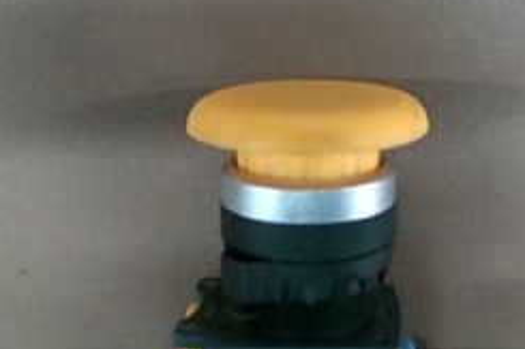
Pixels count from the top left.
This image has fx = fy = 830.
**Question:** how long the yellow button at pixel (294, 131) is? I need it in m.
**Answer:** Around 0.039 meters.

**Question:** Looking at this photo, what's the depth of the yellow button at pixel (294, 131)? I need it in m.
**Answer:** Around 0.134 meters.

